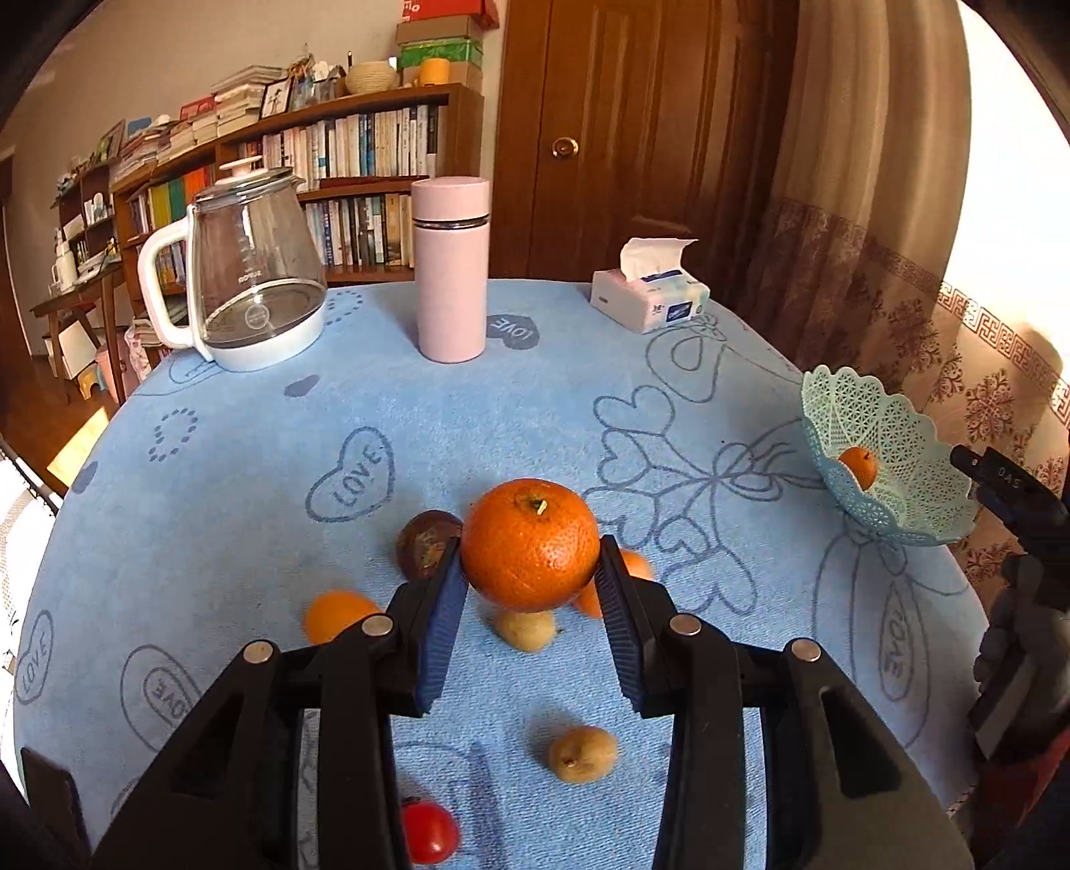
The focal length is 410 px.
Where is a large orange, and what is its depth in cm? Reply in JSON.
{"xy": [529, 539], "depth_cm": 9.8}
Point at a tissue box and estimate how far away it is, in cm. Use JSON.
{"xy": [659, 300], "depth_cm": 42.0}
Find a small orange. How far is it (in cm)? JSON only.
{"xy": [863, 463], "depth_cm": 25.4}
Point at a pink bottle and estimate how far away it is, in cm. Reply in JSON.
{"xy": [451, 209], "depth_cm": 27.2}
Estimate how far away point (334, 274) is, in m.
1.063
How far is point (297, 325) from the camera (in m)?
0.340
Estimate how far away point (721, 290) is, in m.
1.146
